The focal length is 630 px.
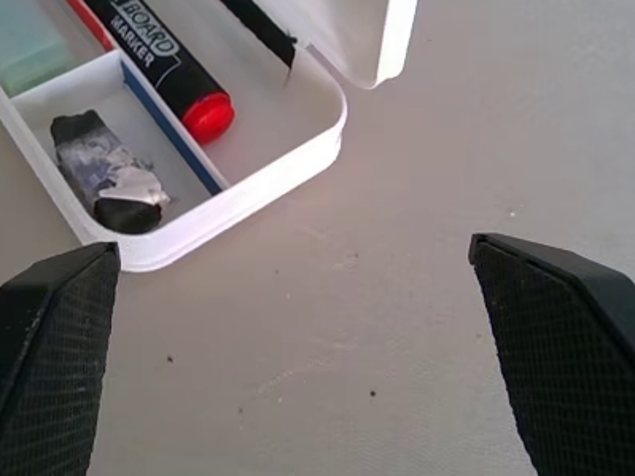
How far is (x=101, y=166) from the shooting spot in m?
0.172

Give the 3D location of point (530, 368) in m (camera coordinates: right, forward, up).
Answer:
(0.029, 0.090, -0.018)

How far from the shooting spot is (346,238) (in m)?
0.192

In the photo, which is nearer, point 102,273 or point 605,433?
point 605,433

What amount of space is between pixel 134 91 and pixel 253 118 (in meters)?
0.040

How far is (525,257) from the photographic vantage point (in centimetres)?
9.3

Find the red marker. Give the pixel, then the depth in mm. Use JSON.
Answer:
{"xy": [123, 11], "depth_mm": 194}

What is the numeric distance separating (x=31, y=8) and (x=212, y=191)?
88 mm

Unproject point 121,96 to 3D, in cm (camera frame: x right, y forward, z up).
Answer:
(-6.5, 20.0, 4.7)

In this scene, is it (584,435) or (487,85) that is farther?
(487,85)

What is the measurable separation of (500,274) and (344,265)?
9.0cm

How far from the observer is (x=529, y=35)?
9.39 inches

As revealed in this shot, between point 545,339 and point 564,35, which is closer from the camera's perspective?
point 545,339

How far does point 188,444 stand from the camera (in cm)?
15.9

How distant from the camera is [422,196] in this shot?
201 mm

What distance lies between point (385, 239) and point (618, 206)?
7.8 cm

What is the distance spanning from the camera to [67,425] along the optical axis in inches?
2.98

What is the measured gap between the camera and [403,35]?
163 millimetres
